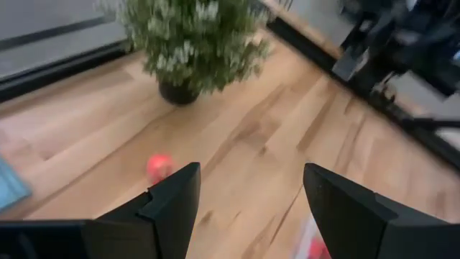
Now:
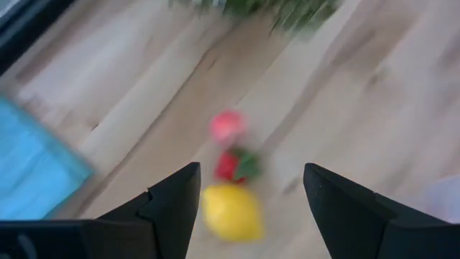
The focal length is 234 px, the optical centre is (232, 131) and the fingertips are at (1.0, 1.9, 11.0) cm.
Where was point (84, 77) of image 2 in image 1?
[52, 124]
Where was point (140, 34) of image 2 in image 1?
[107, 104]
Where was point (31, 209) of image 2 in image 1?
out of view
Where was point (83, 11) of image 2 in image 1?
[72, 83]
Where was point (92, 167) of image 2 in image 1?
[32, 189]
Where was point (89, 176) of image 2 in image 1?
[27, 196]
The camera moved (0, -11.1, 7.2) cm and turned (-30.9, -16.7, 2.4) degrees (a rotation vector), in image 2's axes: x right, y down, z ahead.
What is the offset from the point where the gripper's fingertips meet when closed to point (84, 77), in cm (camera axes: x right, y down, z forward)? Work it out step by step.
Match in image 1: (52, 124)
Lens distortion: small
With the camera's turn undone = (52, 124) rotated by (30.9, 16.7, -2.4) degrees = (123, 1)
Disparity in y = 1 - 77 = -76 px
Pixels from centre = 1 - 131 = -130 px
Depth = (focal length * move down - pixels from centre * move ahead) / disparity = (234 * (-11.1) - (-130) * 7.2) / (-76) = (-2597.4 - (-936)) / (-76) = -1661.4 / (-76) = 21.9 cm
Right of the camera = (x - centre x) * depth / focal length = (84 - 232) * 21.9 / 234 = -13.9 cm
Down from the camera = (y - centre y) * depth / focal length = (77 - 131) * 21.9 / 234 = -5.1 cm
Offset = (right, down, depth) - fingertips = (-13.9, -5.1, 21.9) - (1.0, 1.9, 11.0) = (-14.9, -7.0, 10.9) cm
Between the fingers? no
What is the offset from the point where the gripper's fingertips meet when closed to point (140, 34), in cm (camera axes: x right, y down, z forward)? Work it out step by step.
Match in image 1: (107, 104)
Lens distortion: small
With the camera's turn undone = (107, 104) rotated by (30.9, 16.7, -2.4) degrees = (165, -31)
Disparity in y = -31 - 34 = -65 px
Pixels from centre = -31 - 131 = -162 px
Depth = (focal length * move down - pixels from centre * move ahead) / disparity = (234 * (-11.1) - (-162) * 7.2) / (-65) = (-2597.4 - (-1166.4)) / (-65) = -1431 / (-65) = 22.0 cm
Right of the camera = (x - centre x) * depth / focal length = (140 - 232) * 22.0 / 234 = -8.6 cm
Down from the camera = (y - centre y) * depth / focal length = (34 - 131) * 22.0 / 234 = -9.1 cm
Offset = (right, down, depth) - fingertips = (-8.6, -9.1, 22.0) - (1.0, 1.9, 11.0) = (-9.6, -11.0, 11.0) cm
Between the fingers? no
